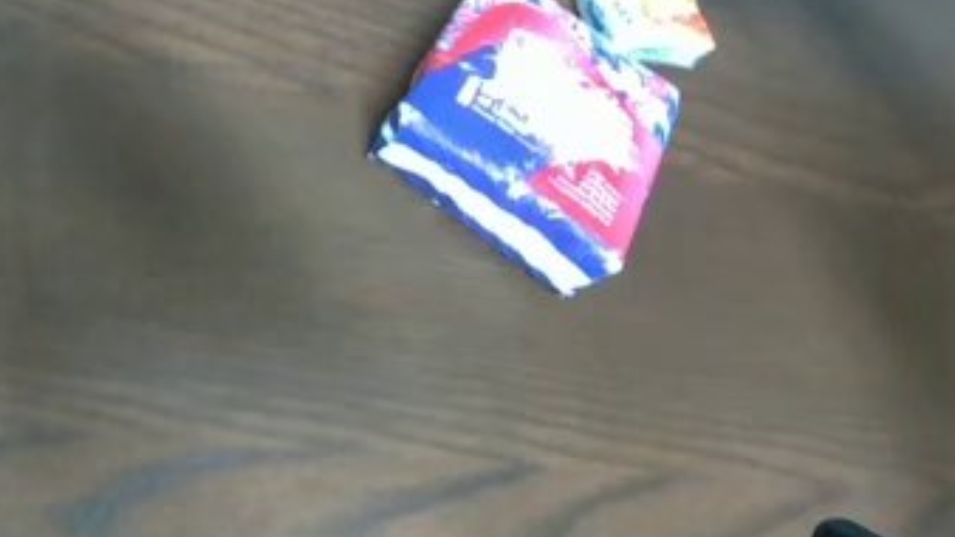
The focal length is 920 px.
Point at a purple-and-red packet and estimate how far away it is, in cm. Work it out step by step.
Position in the image: (529, 125)
Opposite edges: (431, 54), (644, 209)
Size in the image = sqrt((644 - 431)^2 + (209 - 54)^2) = 263 px
Actual size ≈ 13.7 cm
Distance from the camera = focal length * actual size / size in the image = 920 * 13.7 / 263 = 47.9 cm
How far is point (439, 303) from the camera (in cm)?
46.2
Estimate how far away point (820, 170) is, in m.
0.597
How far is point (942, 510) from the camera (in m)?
0.537
